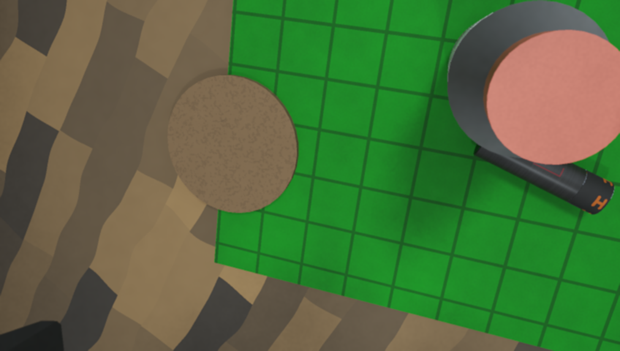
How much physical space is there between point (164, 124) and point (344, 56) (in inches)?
4.91

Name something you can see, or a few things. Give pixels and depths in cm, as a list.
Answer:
- battery (556, 180): 23.6 cm
- bottle (537, 83): 10.9 cm
- coaster (232, 143): 29.3 cm

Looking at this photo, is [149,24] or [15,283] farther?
[15,283]

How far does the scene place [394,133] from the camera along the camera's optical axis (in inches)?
10.60

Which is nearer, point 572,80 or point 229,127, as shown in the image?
point 572,80

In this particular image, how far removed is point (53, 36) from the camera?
31.5 cm

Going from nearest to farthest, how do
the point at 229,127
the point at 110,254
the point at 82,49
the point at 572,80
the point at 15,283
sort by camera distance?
the point at 572,80
the point at 229,127
the point at 82,49
the point at 110,254
the point at 15,283

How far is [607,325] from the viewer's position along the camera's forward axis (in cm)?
26.6

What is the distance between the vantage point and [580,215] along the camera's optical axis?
0.254 metres

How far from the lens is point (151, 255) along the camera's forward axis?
34.0cm

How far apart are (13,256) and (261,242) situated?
0.693 feet

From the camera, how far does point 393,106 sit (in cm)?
26.5

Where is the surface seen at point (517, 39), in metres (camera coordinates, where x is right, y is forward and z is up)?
(0.054, 0.126, 0.035)

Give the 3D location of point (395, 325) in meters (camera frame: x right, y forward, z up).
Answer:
(0.053, 0.303, -0.094)

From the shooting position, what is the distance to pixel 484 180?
26.3cm

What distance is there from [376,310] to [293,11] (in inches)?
7.33

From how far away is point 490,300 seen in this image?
0.280 metres

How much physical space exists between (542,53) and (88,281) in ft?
1.155
